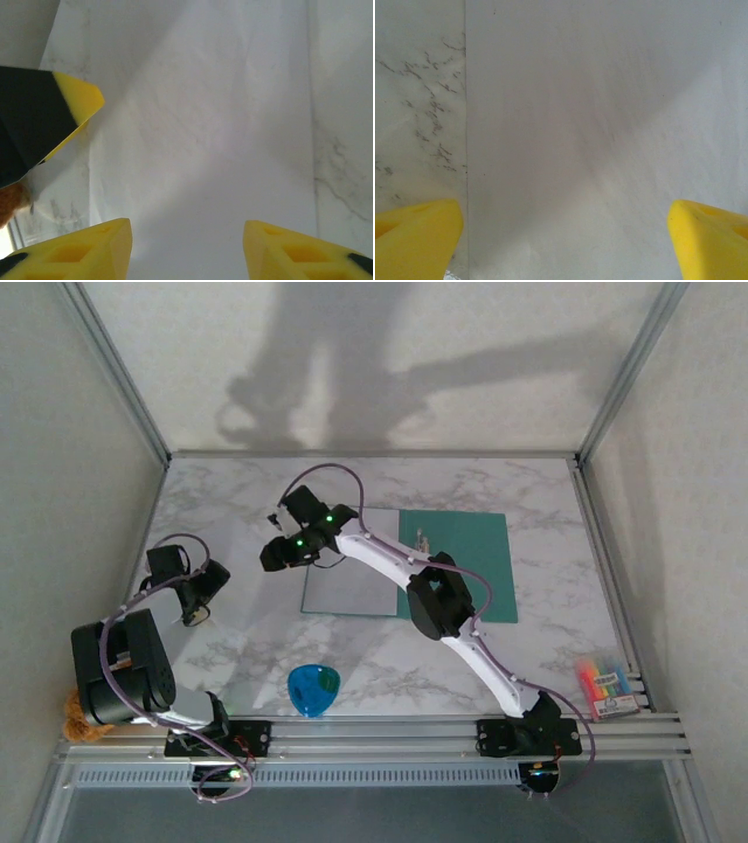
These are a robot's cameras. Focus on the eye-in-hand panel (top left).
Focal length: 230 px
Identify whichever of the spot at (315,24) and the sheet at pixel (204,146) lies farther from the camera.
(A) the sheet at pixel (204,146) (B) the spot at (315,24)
(A)
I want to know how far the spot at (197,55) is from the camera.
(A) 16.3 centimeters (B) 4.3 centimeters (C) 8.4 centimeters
(A)
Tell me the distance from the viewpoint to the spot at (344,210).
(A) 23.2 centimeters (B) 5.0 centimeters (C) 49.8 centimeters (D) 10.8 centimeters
(D)
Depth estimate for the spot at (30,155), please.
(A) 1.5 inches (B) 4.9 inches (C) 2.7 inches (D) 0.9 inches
(B)
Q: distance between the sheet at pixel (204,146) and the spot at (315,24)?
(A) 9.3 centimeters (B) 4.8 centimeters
(A)
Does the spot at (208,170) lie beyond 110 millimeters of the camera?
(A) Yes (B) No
(A)
